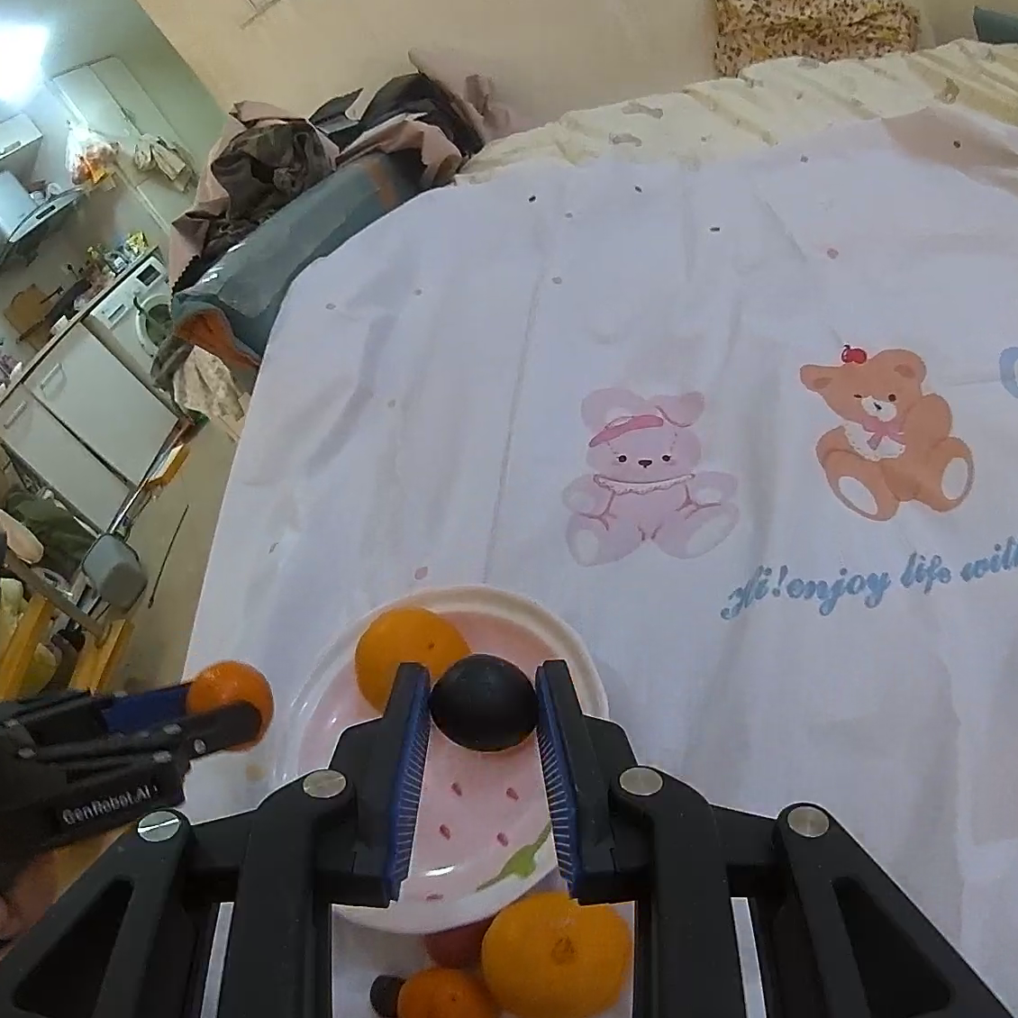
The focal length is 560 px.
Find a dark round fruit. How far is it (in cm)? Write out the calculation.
Pixel: (484, 703)
Edges: (449, 669), (522, 742)
Size in pixels = √((522 - 449)² + (742 - 669)²) = 103 px
True size ≈ 2.3 cm
Depth = focal length × true size / size in pixels = 560 × 2.3 / 103 = 12.5 cm
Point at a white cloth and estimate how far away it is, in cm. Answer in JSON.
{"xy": [819, 255], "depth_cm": 36.4}
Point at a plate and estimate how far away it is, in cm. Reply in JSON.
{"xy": [468, 804], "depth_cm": 26.5}
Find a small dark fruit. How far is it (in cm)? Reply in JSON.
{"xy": [385, 995], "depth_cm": 19.6}
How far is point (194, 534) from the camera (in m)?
1.708
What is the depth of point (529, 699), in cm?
11.8
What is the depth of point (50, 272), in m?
2.088
